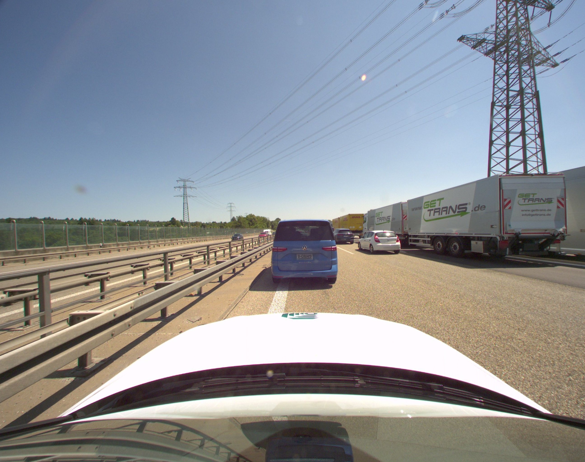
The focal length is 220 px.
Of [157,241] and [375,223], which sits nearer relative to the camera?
[375,223]

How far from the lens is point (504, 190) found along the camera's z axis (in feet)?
28.3

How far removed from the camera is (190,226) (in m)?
48.4

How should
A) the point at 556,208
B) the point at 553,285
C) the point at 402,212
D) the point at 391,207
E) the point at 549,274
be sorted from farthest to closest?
the point at 391,207 > the point at 402,212 > the point at 556,208 > the point at 549,274 > the point at 553,285

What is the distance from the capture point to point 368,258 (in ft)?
38.5

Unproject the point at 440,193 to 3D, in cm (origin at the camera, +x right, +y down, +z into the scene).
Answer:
(815, -204, 1236)

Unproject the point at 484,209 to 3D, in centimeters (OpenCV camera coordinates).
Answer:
(823, -87, 957)

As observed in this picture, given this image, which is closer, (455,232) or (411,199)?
(455,232)

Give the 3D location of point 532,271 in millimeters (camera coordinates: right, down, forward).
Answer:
(7953, 1405, 7369)

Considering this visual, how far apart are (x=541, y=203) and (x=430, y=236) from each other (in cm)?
540

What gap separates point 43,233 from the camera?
802 inches

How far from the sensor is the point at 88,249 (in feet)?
80.2

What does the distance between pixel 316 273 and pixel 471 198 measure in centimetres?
927

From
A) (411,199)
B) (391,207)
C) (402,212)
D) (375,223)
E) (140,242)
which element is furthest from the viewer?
(140,242)

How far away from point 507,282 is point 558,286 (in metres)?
0.93

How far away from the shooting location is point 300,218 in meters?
6.45

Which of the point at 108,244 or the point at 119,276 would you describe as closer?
the point at 119,276

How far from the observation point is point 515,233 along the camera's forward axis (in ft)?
28.2

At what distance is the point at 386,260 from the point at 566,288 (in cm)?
573

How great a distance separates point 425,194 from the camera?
13664mm

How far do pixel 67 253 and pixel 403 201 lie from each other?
31177 mm

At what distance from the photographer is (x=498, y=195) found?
29.0 ft

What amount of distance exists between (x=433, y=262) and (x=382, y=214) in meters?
11.7
